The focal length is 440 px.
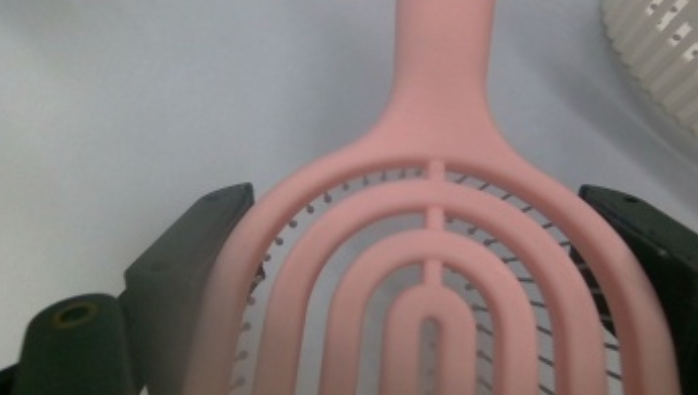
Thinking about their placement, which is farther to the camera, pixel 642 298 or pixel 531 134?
pixel 531 134

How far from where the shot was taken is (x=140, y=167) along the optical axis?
0.191m

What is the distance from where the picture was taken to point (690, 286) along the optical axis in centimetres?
6.2

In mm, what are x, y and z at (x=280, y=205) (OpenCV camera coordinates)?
(-12, 1, 77)

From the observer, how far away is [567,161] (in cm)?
18.2

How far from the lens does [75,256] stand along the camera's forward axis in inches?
7.12

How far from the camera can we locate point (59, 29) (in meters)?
0.217

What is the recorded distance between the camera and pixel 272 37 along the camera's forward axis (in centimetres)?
20.9

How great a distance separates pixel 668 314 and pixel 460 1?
0.062m

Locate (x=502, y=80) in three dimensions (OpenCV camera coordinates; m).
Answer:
(0.070, -0.054, 0.195)

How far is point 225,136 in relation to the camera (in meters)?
0.194

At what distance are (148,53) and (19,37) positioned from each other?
0.065m

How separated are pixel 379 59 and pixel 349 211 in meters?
0.149

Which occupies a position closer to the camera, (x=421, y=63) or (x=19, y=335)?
(x=421, y=63)

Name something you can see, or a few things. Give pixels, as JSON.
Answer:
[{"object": "pink plastic vented hairbrush", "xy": [435, 274]}]

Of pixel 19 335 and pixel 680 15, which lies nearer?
pixel 680 15

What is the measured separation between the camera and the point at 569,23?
203 millimetres

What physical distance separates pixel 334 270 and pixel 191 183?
0.072 m
